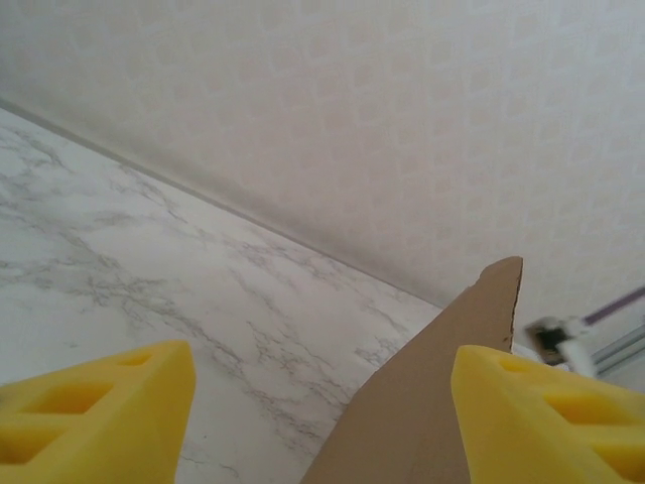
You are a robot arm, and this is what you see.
1. Is the distance from the camera to the surface at (471, 460) smaller than the distance from the camera to the surface at (570, 223)? (Y/N)
Y
2. What depth does the camera see the surface at (223, 467) at? Roughly is fine. Reply in plain English.
Depth: 34 cm.
3. From the viewpoint of this shot, is the surface at (577, 216) under 28 cm away? (Y/N)
N
